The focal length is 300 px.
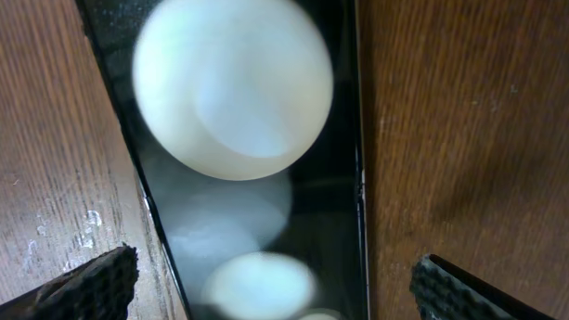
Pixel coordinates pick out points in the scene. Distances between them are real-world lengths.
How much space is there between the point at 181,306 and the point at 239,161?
0.244ft

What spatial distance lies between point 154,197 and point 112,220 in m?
0.024

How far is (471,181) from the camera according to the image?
0.107m

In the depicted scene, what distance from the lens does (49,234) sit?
0.366ft

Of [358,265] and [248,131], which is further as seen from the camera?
[358,265]

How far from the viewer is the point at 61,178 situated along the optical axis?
0.342 ft

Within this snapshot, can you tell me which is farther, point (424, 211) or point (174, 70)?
point (424, 211)

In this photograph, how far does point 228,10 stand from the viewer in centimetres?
8.0

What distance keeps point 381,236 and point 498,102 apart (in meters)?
0.060

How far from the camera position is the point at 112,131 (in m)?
0.099

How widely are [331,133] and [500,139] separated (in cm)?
5.9

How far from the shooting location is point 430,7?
3.42 inches

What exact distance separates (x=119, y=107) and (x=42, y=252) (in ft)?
0.240

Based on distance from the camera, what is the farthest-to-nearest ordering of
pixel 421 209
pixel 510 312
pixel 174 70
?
1. pixel 421 209
2. pixel 174 70
3. pixel 510 312

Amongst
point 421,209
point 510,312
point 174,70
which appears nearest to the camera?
point 510,312

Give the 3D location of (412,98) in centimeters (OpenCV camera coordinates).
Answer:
(4.1, -2.0, 9.7)

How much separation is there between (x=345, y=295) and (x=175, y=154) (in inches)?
3.26

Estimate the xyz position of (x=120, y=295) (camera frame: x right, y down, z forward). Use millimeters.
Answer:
(-48, 39, 86)

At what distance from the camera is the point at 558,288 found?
0.408 ft

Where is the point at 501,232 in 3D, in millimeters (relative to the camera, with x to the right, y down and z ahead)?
(83, 28, 115)

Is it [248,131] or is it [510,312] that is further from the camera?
[248,131]

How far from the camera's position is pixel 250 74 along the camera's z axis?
85 millimetres

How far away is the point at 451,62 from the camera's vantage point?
9.3 centimetres
